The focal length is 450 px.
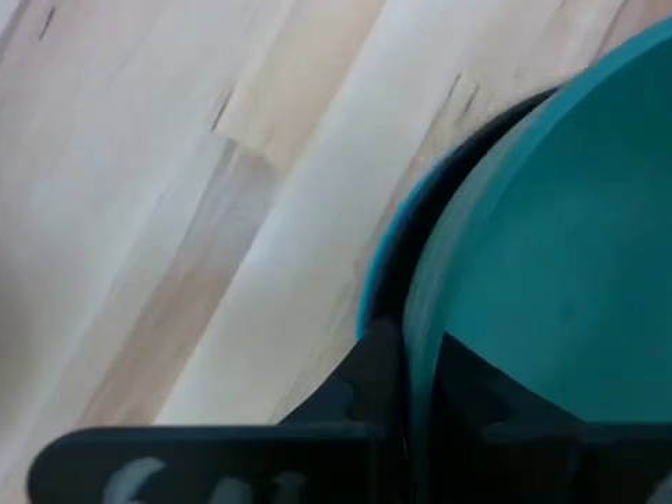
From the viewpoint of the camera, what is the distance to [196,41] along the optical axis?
0.198m

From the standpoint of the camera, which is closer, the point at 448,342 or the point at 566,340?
the point at 448,342

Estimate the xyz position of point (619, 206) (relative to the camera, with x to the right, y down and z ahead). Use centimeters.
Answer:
(8.1, -1.3, 12.5)

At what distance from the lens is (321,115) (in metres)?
0.201

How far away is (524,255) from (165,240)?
5.74 inches

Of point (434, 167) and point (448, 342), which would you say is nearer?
point (448, 342)

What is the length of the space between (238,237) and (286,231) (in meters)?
0.021

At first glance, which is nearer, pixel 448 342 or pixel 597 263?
pixel 448 342

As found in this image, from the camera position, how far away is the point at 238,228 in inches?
7.85

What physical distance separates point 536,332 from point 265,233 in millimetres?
118

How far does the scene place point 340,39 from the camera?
0.660ft

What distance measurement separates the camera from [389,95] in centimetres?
20.3

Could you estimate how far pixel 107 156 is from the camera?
0.643 feet

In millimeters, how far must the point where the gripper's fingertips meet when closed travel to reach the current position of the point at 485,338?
30

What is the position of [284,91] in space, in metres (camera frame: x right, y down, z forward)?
(-0.022, -0.070, 0.200)

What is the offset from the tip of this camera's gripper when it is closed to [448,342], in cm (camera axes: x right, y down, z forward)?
(0.6, -0.3, -2.2)

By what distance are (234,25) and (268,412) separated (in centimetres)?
16.9

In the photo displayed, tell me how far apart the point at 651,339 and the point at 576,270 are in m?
0.037

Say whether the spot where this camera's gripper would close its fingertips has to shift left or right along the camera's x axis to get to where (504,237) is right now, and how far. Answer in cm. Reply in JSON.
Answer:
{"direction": "right", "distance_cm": 3.0}

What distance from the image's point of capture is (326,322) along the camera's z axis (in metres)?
0.202

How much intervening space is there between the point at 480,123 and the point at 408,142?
3.5 centimetres

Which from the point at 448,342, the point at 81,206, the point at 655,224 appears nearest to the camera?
the point at 448,342

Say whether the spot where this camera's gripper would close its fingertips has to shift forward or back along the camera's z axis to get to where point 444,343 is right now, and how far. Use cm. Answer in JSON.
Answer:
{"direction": "back", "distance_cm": 2.4}

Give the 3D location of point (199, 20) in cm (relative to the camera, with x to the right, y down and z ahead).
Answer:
(-5.8, -10.0, 19.8)

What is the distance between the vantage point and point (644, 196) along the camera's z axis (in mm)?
125

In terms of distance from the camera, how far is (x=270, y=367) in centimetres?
20.1

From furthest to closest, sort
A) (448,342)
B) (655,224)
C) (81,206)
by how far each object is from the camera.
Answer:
1. (81,206)
2. (655,224)
3. (448,342)
